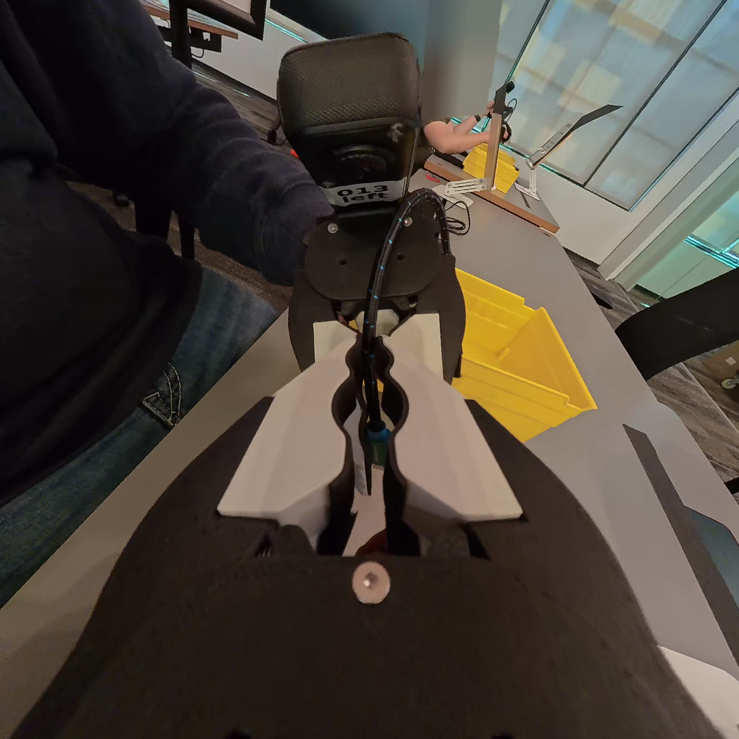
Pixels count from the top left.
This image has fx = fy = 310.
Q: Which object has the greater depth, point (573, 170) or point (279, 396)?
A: point (573, 170)
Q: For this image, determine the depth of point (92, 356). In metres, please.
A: approx. 0.242 meters
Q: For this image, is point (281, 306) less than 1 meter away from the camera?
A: nope
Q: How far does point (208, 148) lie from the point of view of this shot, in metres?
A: approx. 0.251 meters
